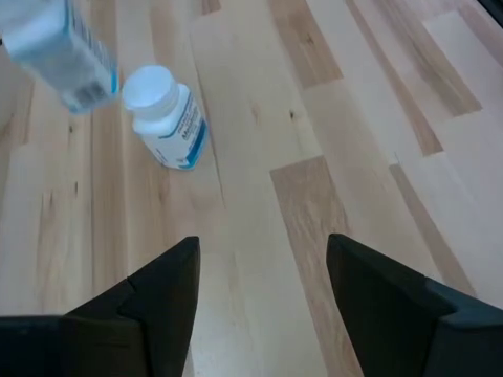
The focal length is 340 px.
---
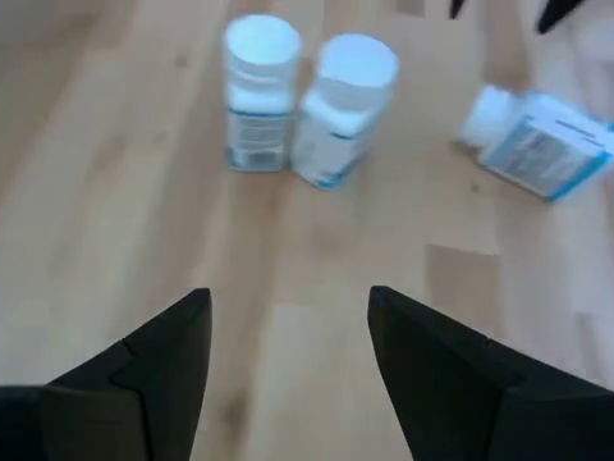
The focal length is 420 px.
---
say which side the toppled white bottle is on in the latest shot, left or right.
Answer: right
